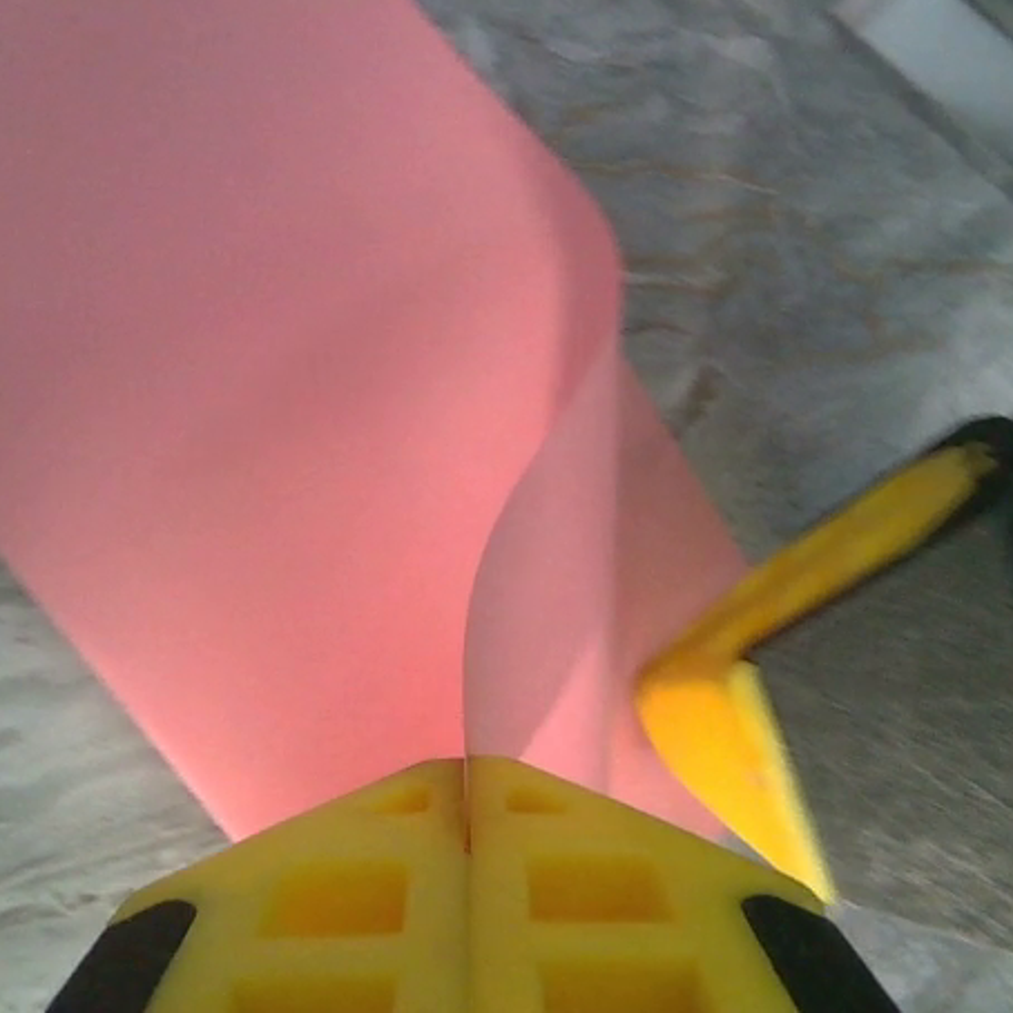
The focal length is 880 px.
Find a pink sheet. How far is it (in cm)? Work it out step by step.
Pixel: (237, 311)
Edges: (7, 561), (532, 138)
Apparent size = √((532 − 7)² + (561 − 138)²) = 674 px
True size ≈ 10.5 cm
Depth = focal length × true size ÷ apparent size = 880 × 10.5 ÷ 674 = 13.7 cm
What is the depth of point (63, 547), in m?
0.115
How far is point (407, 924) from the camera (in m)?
0.061
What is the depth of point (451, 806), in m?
0.078
